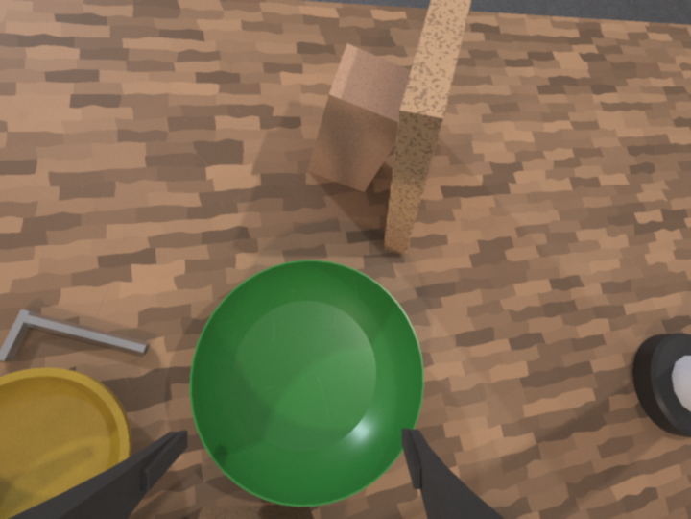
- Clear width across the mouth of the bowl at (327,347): 148mm
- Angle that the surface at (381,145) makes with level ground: 90°
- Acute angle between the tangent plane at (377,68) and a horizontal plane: 0°
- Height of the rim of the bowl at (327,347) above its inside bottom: 36mm
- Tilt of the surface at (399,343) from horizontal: 59°
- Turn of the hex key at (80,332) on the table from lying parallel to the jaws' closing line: 15°
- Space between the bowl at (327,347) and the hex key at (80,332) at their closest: 44mm
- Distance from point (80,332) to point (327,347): 166mm
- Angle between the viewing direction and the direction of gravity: 20°
